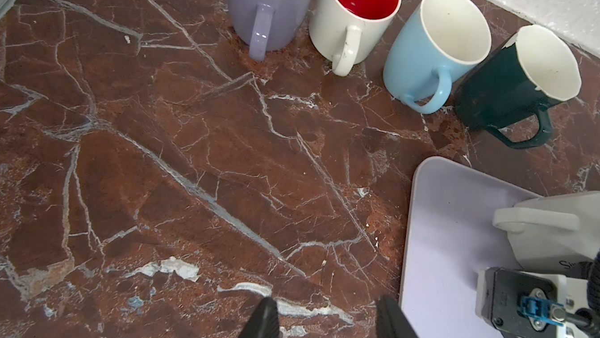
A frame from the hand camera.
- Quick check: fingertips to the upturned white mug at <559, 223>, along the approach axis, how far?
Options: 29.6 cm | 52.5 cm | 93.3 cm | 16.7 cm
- 16.7 cm
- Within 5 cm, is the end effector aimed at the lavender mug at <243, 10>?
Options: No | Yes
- No
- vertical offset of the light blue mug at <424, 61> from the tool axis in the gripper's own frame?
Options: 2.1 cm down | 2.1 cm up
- 2.1 cm up
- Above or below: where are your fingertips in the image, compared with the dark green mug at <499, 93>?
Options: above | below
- below
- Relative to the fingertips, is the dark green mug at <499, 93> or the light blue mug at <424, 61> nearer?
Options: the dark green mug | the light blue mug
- the light blue mug
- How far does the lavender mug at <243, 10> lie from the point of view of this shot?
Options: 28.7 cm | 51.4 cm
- 28.7 cm
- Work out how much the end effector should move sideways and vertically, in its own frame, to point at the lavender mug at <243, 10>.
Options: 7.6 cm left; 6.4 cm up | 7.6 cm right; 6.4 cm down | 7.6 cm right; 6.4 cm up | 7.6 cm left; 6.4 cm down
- 7.6 cm left; 6.4 cm up
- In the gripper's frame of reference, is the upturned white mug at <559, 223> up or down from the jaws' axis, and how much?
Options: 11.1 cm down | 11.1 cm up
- 11.1 cm down
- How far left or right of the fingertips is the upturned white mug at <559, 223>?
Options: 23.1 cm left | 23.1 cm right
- 23.1 cm right
